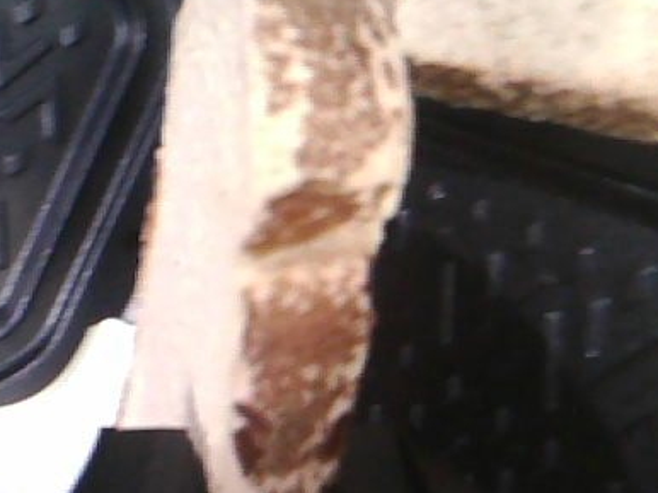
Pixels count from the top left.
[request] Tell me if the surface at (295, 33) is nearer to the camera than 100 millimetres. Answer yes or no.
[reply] yes
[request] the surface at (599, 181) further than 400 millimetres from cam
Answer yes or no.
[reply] no
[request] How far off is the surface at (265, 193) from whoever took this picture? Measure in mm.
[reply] About 72 millimetres from the camera.
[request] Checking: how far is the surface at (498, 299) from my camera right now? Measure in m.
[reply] 0.169 metres or so.
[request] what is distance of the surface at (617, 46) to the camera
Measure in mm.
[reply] Close to 158 millimetres.
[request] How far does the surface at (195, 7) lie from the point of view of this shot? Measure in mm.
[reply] The surface at (195, 7) sits about 103 millimetres away.
